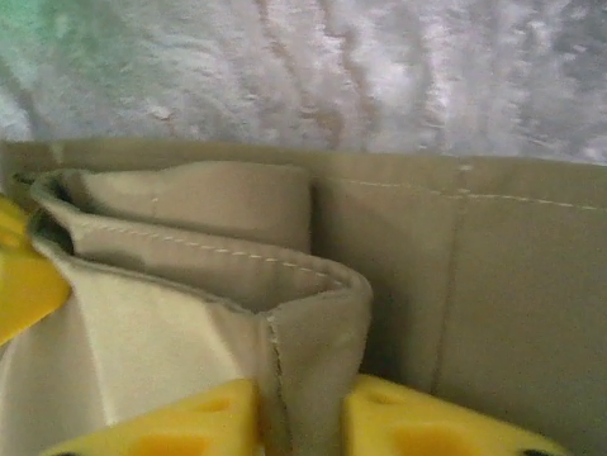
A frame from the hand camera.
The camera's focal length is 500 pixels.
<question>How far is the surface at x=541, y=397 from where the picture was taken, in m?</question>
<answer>0.086 meters.</answer>
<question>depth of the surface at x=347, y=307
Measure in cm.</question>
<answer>8.5 centimeters.</answer>
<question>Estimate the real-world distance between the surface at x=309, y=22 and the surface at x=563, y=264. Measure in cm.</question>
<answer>8.7 centimeters.</answer>
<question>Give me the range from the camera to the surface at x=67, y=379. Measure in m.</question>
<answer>0.167 meters.</answer>
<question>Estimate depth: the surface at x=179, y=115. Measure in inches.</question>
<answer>6.3 inches.</answer>
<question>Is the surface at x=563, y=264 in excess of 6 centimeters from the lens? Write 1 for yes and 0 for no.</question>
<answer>1</answer>
